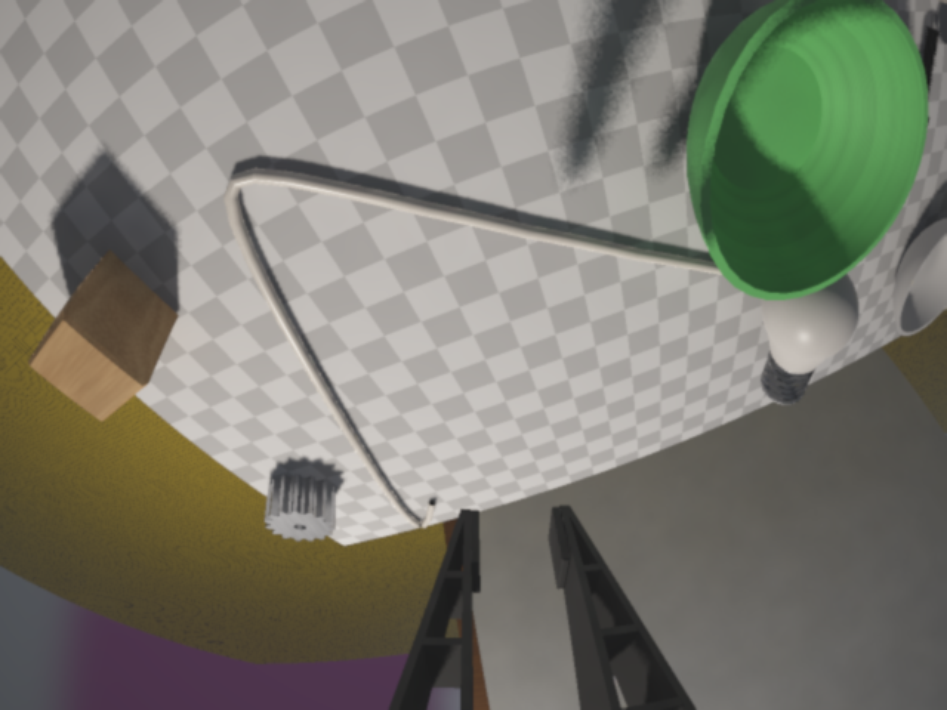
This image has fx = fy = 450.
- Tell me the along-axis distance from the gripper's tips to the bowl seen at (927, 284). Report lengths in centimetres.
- 9.8 cm
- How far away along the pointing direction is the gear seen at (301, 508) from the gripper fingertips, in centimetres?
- 6.8 cm
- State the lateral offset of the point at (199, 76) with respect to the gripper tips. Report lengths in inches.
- left 3.3 in
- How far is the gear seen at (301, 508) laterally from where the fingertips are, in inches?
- left 3.9 in
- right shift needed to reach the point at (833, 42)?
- yes
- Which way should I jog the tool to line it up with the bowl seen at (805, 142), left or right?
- right
